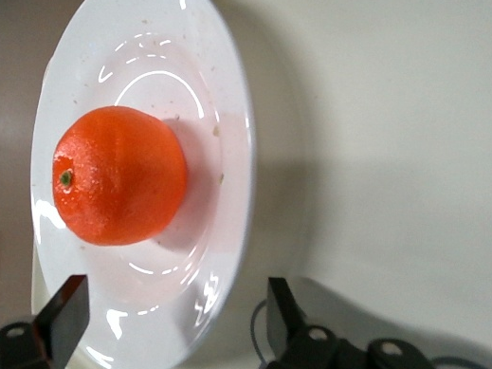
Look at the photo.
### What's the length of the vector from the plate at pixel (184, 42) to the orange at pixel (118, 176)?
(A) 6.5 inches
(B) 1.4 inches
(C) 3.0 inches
(C)

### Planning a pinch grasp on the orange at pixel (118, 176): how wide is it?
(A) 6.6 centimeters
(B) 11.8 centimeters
(A)

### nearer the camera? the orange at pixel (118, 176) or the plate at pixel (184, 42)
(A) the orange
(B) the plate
(A)

